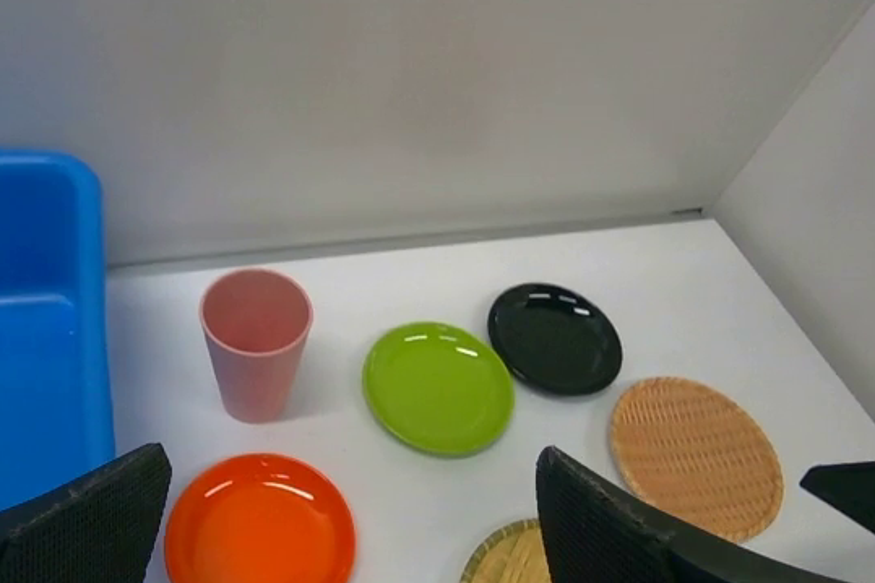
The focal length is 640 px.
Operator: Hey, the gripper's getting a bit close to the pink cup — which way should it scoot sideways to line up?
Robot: Left.
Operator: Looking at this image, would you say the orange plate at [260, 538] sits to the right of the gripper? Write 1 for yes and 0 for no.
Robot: 0
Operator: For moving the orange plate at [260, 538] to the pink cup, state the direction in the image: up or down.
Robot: Up.
